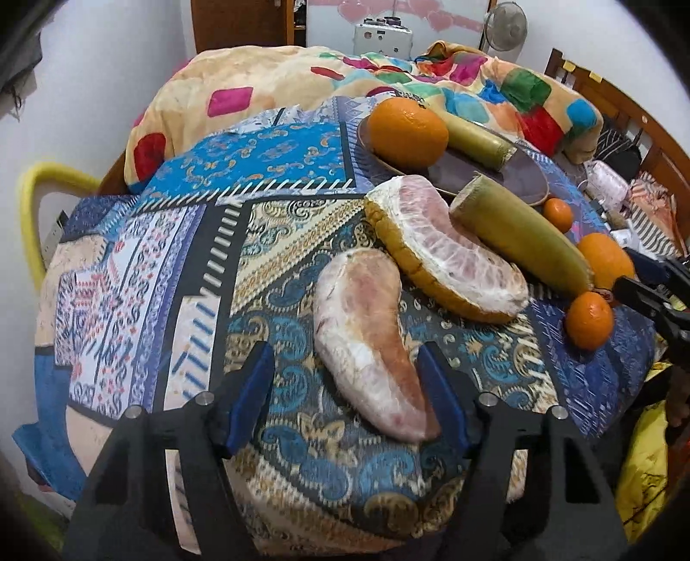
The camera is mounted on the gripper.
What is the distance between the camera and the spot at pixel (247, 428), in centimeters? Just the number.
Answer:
7.1
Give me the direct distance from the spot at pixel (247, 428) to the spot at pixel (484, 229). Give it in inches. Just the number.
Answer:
5.8
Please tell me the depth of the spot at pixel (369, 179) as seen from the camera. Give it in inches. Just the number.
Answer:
8.0
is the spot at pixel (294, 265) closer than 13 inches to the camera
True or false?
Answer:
true
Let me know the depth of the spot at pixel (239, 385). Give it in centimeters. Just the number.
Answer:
8.0
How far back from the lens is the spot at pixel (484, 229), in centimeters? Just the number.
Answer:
13.5
